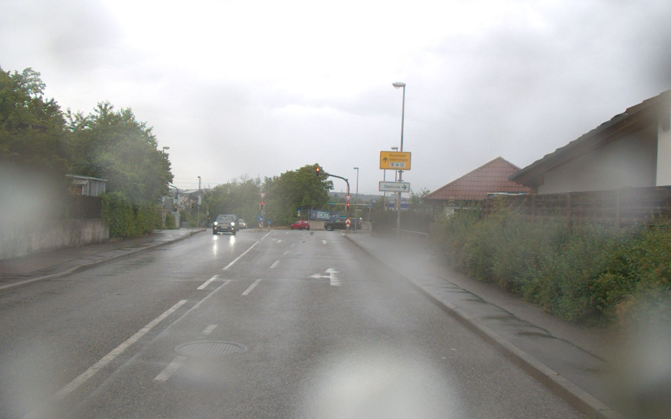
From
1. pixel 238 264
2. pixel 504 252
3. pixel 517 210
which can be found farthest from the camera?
pixel 238 264

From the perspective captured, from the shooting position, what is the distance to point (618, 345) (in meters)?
6.76

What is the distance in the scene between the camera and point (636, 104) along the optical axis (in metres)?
12.9

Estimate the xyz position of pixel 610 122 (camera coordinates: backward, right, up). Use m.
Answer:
(-13.40, 5.95, 1.80)

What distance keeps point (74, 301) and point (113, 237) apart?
53.6 ft

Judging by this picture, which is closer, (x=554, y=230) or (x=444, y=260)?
(x=554, y=230)

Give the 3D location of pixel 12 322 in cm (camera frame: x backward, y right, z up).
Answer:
(-815, -429, -143)

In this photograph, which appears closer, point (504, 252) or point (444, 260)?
point (504, 252)

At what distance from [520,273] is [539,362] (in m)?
5.72

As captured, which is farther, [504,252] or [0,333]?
[504,252]

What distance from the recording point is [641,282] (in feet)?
21.6

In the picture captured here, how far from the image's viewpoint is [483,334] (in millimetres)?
7770

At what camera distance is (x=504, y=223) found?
44.3ft

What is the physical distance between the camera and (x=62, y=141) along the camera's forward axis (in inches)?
1650

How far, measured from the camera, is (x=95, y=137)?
44689 millimetres

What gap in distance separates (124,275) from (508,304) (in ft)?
29.2

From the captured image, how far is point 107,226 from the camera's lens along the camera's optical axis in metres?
24.9

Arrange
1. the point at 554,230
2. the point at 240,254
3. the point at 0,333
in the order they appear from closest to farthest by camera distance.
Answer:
the point at 0,333, the point at 554,230, the point at 240,254

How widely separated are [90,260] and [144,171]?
44.8ft

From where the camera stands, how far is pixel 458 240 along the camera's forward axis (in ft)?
53.1

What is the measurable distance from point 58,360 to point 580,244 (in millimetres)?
7877

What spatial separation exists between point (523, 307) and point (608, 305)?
194 cm

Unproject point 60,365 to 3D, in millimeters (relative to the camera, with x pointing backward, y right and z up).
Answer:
(-5879, -2639, -1427)
